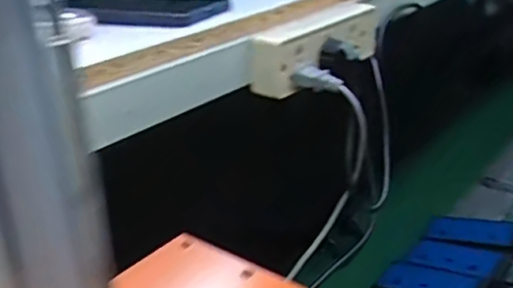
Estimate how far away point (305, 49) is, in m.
0.53
